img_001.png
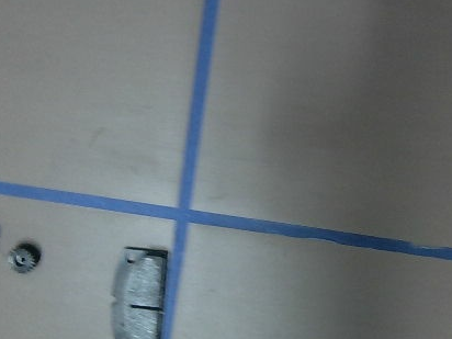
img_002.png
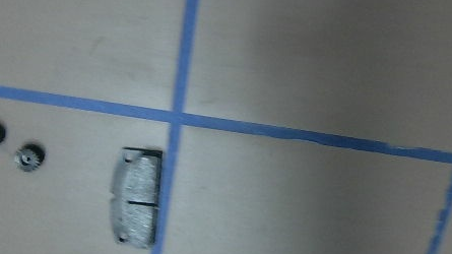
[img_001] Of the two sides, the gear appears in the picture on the left.
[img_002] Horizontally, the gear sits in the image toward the left.
